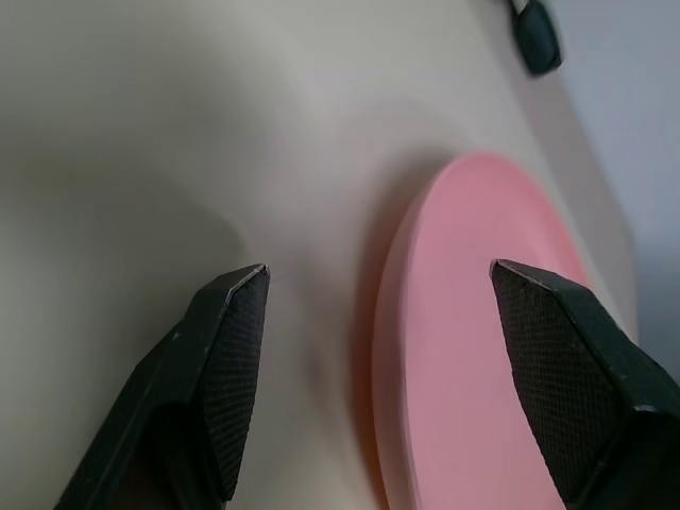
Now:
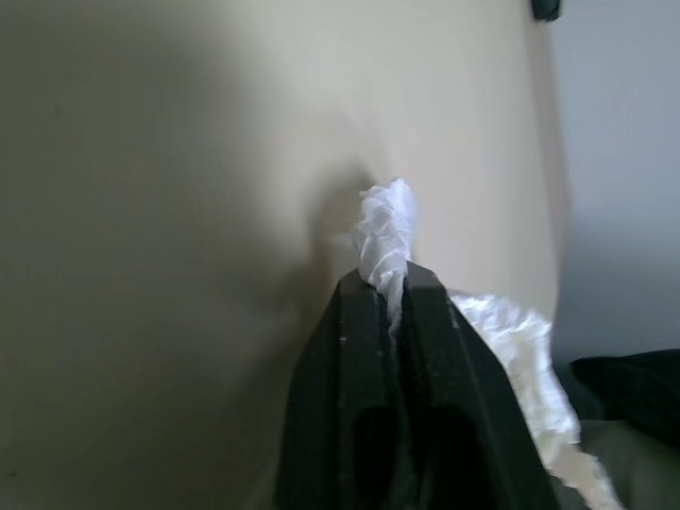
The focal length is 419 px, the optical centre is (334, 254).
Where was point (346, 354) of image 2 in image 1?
moved
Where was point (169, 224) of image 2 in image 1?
out of view
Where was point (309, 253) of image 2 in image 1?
moved
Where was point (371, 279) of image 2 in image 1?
moved
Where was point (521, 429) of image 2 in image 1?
on the gripper
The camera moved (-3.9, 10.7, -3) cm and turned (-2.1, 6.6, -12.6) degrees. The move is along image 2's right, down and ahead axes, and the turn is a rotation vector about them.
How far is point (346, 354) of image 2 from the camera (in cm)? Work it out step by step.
Same point in image 1: it moved, so can't triangulate
Depth by eye ≈ 6.3 cm
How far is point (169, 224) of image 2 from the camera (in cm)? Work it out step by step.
Same point in image 1: out of view, so can't triangulate
Depth by eye ≈ 7.1 cm
